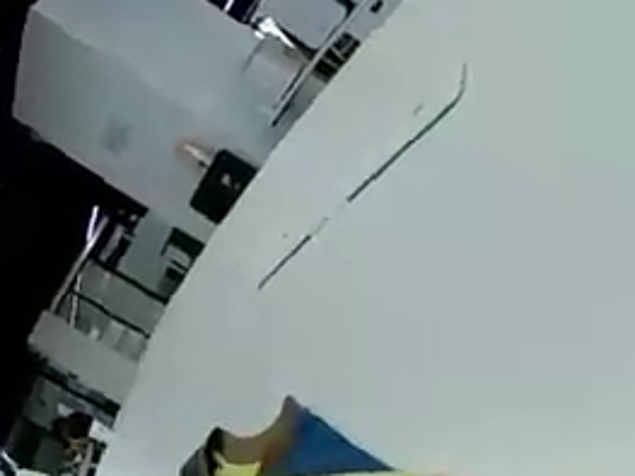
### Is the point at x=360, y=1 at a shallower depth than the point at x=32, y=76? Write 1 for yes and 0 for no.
1

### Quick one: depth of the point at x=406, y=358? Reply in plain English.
Maybe 0.19 meters.

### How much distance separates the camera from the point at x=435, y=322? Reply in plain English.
Somewhere near 0.19 meters.

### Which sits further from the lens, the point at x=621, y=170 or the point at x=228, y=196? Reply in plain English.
That's the point at x=228, y=196.

